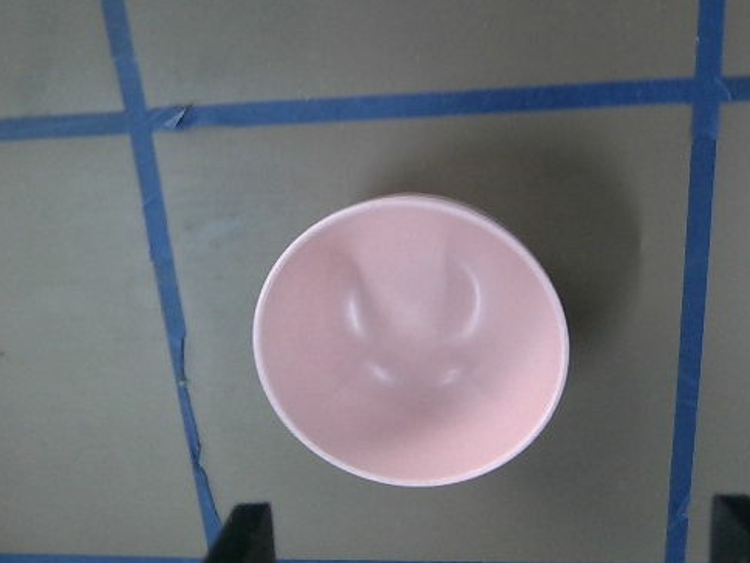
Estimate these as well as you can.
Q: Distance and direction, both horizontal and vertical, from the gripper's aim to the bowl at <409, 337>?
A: 2.5 cm left, then 0.4 cm up
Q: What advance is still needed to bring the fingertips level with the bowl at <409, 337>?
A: Approx. 16.5 cm
